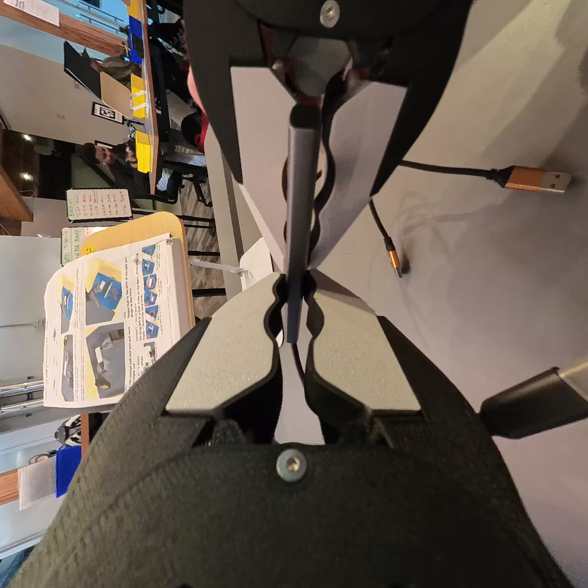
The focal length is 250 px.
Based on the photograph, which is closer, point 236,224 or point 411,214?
point 411,214

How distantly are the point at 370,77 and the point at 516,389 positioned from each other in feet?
0.37

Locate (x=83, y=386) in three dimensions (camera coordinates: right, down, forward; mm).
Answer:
(-374, 164, 439)

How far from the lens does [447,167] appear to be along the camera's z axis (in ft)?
0.68

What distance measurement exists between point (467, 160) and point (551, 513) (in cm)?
26.2

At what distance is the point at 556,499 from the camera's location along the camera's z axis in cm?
16.7

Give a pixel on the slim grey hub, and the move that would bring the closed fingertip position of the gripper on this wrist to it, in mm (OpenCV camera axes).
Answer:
(297,206), offset (1, -18, -61)

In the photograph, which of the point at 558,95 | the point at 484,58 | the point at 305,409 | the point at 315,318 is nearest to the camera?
the point at 315,318

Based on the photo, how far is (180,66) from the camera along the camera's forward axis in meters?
2.72

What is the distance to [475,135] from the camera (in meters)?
0.19

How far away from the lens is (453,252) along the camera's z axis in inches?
8.33

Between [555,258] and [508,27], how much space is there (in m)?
0.17

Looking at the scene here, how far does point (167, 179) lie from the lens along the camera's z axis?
9.270 feet

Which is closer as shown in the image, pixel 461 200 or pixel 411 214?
pixel 461 200

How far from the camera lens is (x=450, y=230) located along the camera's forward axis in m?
0.21

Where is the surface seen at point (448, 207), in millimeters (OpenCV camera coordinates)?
(133, -74, 212)

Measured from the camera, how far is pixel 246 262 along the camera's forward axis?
58.9cm

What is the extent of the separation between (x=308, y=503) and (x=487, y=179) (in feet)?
0.78
